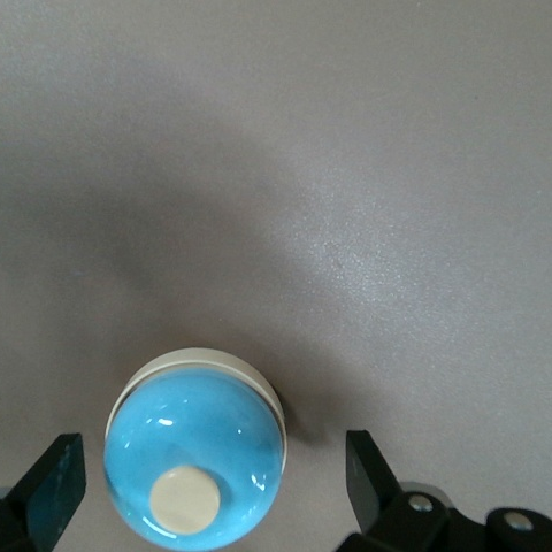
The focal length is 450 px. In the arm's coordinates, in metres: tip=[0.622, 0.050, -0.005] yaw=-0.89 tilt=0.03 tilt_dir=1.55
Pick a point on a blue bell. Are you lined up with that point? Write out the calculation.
Blue bell: at (196, 460)
Going straight down, the gripper lands at: (214, 439)
Offset right in the picture ≈ -0.002 m
Offset up in the picture ≈ 0.010 m (as if seen from straight overhead; perspective puts the point's pixel below the landing spot)
Picture right, in the arm's axes = (cos(yaw), sin(yaw)) = (cos(-0.89), sin(-0.89)) = (0.629, -0.777)
Picture up, in the arm's axes = (-sin(yaw), cos(yaw)) = (0.777, 0.629)
Move = offset right * picture right + offset up * picture up = -0.002 * (0.629, -0.777) + 0.010 * (0.777, 0.629) = (0.007, 0.008) m
Goal = tip + move = (0.622, 0.050) + (0.007, 0.008) = (0.629, 0.058) m
Length of the move = sqrt(0.007^2 + 0.008^2) = 0.011 m
Lined up (within 0.02 m)? 0.011 < 0.02, so yes
